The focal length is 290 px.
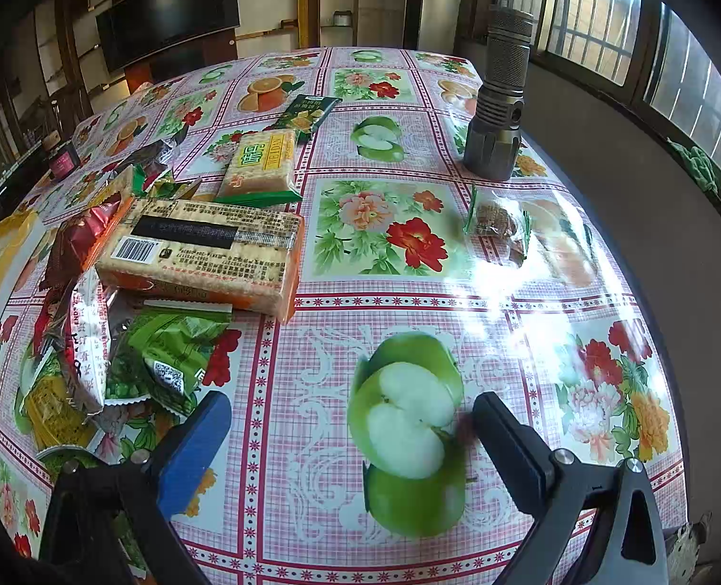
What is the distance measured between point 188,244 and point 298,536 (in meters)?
0.135

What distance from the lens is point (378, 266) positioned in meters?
0.153

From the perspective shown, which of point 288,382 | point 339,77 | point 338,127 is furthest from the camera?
point 339,77

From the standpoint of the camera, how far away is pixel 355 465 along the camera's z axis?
9.6 cm

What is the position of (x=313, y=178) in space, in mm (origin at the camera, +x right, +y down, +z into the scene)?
(-34, -85, 204)

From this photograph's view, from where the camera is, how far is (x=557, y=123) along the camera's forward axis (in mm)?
823

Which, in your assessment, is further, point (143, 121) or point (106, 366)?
point (143, 121)

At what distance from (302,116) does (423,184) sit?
14.9cm

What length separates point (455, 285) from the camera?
149 millimetres

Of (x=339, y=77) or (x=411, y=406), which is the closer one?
(x=411, y=406)

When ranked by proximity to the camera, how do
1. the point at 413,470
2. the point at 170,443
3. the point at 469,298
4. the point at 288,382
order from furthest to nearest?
1. the point at 469,298
2. the point at 288,382
3. the point at 413,470
4. the point at 170,443

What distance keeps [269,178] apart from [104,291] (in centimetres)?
12.1

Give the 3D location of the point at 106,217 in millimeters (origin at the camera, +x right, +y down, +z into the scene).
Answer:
(-155, -50, 126)

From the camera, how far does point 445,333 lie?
13.1 cm

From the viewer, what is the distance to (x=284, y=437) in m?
0.102

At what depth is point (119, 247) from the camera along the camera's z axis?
4.27 inches

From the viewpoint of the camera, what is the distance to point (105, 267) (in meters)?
0.103

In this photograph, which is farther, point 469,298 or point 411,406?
point 469,298

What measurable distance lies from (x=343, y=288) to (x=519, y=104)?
19.5 centimetres

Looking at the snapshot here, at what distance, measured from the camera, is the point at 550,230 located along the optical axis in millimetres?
182

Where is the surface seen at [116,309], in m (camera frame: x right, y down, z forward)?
(-0.128, 0.007, 0.115)

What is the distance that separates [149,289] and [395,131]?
0.820ft

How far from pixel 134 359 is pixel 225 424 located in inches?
1.74
